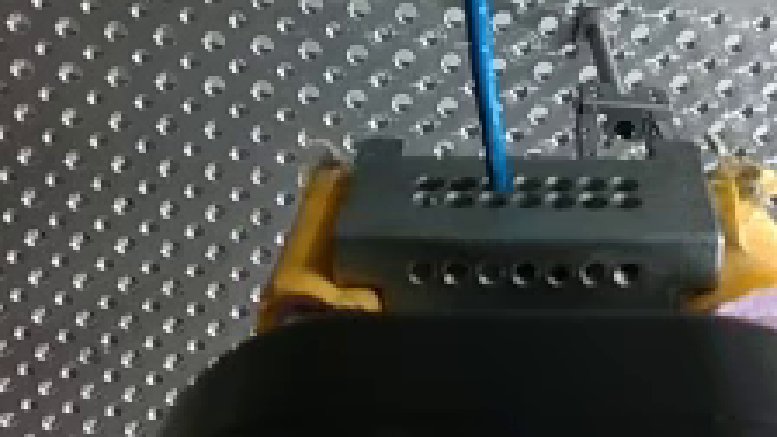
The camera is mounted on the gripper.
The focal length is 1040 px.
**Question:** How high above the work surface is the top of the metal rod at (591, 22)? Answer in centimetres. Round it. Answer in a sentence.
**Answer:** It reaches 6 cm.

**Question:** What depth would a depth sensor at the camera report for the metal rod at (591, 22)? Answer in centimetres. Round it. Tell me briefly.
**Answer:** Depth: 44 cm.

